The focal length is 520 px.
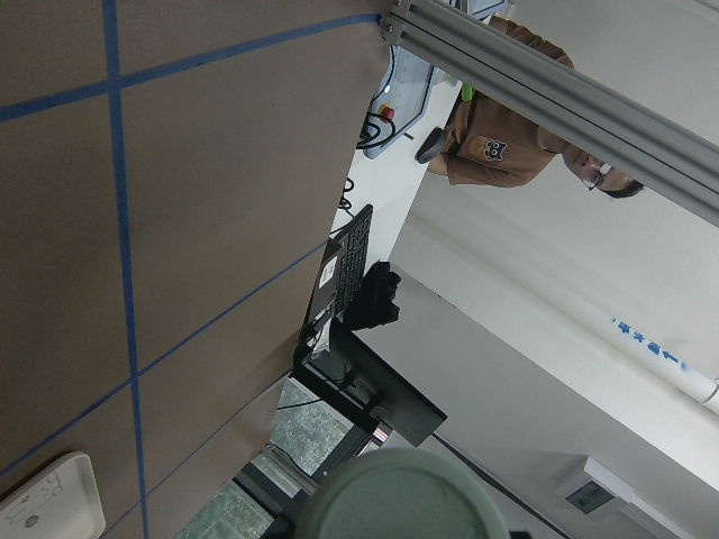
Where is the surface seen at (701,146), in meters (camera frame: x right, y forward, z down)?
(0.346, 0.525, -0.127)

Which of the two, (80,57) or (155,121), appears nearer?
(80,57)

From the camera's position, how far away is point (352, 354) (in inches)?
46.22

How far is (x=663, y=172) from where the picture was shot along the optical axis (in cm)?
54.6

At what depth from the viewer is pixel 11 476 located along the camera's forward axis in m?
0.555

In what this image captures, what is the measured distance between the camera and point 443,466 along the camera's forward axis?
278mm

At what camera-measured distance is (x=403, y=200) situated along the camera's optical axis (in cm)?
152.3

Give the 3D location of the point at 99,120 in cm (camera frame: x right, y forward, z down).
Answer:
(-19.1, 38.2, -11.1)

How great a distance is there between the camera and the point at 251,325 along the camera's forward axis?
2.784ft

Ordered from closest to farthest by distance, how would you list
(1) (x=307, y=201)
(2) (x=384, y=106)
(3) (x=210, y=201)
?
(3) (x=210, y=201) → (1) (x=307, y=201) → (2) (x=384, y=106)

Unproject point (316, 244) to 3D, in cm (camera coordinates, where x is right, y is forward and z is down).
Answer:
(-7.2, 87.6, -4.6)

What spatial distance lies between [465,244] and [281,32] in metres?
2.319

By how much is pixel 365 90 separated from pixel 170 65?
0.336 meters

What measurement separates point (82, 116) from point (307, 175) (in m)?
0.358

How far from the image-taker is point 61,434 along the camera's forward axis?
58.4cm

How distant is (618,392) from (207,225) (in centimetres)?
229.6

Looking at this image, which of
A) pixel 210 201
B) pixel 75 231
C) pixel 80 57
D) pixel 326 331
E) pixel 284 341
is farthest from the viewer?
pixel 326 331

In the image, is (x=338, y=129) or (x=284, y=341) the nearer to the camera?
(x=338, y=129)

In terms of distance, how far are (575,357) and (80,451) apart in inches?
88.10

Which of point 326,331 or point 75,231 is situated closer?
point 75,231

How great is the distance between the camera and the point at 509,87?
59.0 centimetres

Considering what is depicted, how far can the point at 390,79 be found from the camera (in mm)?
906

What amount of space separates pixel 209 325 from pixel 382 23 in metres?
0.453
